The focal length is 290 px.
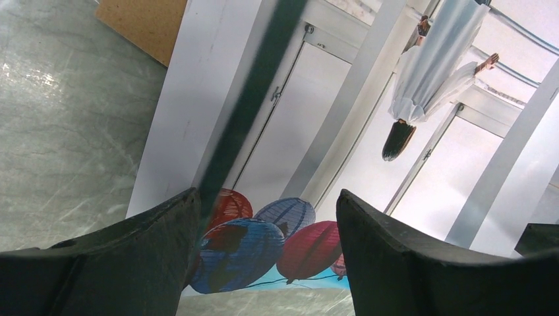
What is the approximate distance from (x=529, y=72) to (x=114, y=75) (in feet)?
0.877

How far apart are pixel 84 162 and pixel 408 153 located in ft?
0.634

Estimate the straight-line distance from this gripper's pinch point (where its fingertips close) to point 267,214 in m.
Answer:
0.034

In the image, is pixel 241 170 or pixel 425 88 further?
pixel 425 88

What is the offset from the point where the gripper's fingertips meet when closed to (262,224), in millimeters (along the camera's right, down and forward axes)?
(-4, 24, 33)

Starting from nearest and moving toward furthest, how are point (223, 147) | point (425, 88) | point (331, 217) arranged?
point (223, 147), point (425, 88), point (331, 217)

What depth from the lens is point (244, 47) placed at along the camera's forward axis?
0.400 feet

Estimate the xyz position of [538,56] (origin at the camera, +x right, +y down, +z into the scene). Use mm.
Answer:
(187, -75, 203)

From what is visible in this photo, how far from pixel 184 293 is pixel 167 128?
4.70 inches

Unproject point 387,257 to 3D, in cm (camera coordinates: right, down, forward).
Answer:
(3.1, 2.7, 7.9)

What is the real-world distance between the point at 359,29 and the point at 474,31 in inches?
3.34

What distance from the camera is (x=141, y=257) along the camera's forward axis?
8.7 cm

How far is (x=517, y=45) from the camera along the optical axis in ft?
0.624

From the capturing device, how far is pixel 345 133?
16.9 cm

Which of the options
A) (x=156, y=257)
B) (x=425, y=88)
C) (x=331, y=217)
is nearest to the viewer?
(x=156, y=257)

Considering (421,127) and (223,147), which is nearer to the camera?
(223,147)

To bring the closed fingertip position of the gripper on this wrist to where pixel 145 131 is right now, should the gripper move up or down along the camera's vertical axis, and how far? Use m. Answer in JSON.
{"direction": "up", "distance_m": 0.030}

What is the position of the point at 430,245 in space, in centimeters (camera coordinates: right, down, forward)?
(4.2, 2.3, 7.7)

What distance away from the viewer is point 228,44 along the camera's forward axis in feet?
0.390

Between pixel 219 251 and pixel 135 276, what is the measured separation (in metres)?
0.100

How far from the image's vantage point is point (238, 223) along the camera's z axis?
6.85 inches

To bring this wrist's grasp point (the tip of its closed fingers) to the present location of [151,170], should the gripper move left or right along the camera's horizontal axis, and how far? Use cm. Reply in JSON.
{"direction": "left", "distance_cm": 5.4}

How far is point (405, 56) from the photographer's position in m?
0.158

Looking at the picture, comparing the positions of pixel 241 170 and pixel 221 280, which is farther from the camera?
pixel 221 280

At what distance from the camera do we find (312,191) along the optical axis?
0.600ft

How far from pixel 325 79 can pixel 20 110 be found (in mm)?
129

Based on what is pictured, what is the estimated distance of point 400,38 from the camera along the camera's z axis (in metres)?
0.150
